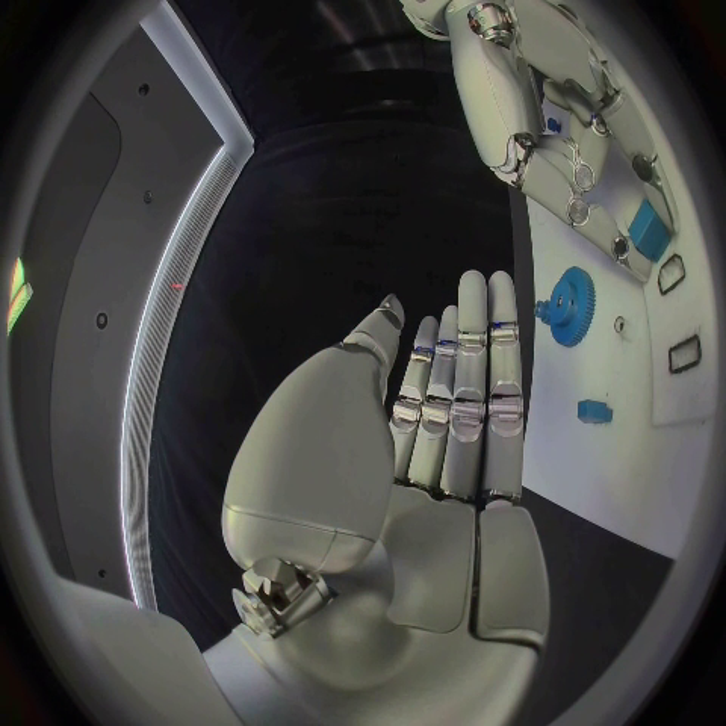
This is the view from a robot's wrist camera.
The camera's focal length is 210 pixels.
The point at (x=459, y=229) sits 609 millimeters from the camera.
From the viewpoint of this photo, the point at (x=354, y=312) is 657 millimeters away.
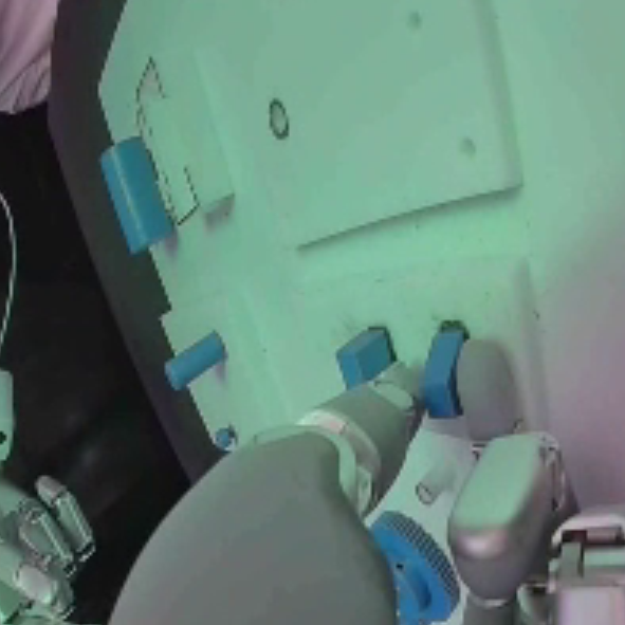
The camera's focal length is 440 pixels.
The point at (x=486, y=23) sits 100 millimeters from the camera.
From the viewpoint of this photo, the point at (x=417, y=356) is 150 millimeters away.
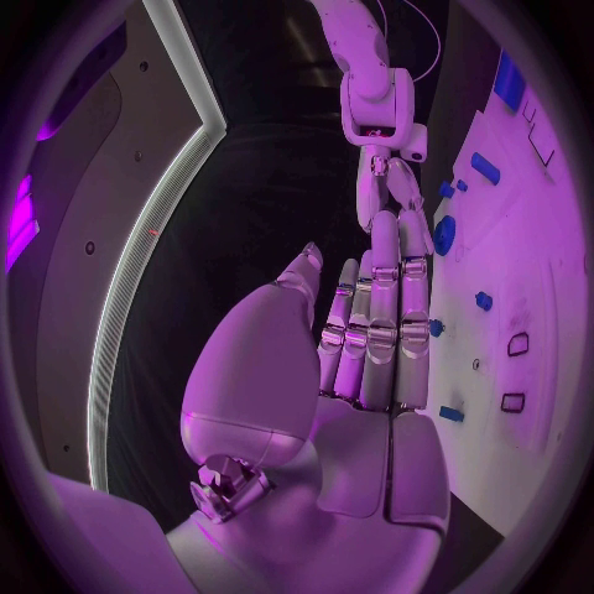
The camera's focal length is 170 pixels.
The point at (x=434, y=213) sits 279 millimeters from the camera.
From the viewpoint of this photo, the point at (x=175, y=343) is 766 millimeters away.
